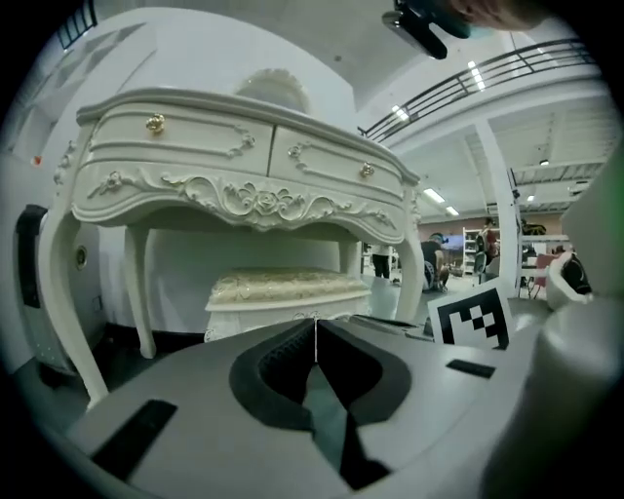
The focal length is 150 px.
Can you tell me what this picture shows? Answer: A fisheye view past a gripper's dark jaws shows an ornate cream dressing table with a matching cushioned stool beneath it, inside a large bright hall with people in the background.
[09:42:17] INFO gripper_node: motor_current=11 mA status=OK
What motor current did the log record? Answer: 11 mA
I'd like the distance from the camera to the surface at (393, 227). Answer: approx. 330 mm
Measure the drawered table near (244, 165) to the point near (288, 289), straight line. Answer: approx. 230 mm
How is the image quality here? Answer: It's evenly lit but somewhat soft, with strong fisheye distortion and dark corners.
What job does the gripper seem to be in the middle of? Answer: Unclear; its jaws face a dressing table
